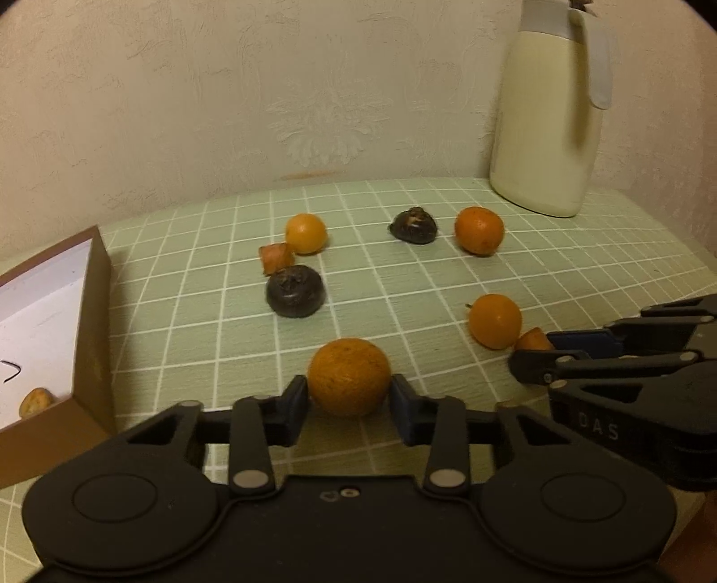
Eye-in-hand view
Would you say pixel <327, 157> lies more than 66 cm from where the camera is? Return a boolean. False
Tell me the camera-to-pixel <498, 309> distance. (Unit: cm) 18.1 cm
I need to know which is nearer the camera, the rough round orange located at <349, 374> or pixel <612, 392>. Pixel <612, 392>
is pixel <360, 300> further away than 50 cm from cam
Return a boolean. False
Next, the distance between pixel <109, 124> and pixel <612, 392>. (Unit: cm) 49.4 cm
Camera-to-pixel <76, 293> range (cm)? 23.3 cm
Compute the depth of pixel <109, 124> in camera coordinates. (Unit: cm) 27.8 cm
